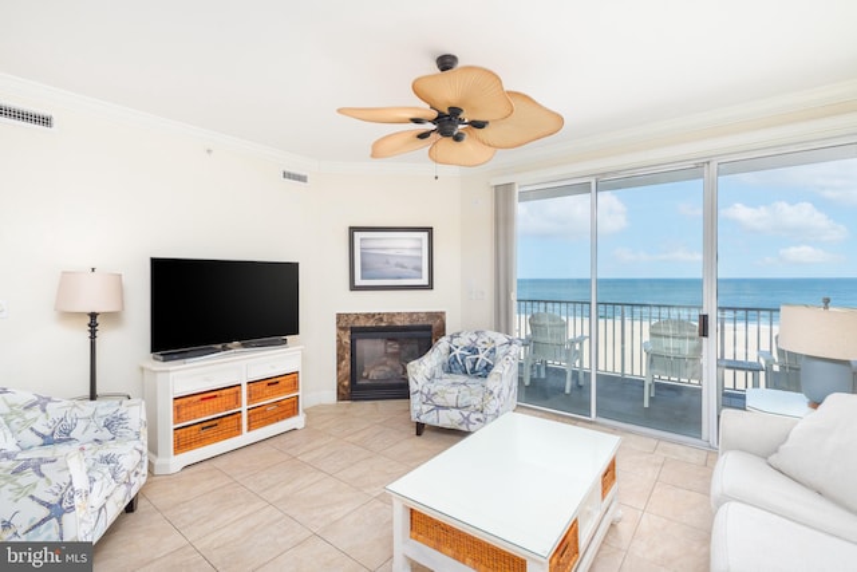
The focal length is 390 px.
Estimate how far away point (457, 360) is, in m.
3.785
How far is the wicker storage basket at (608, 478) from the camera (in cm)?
211.2
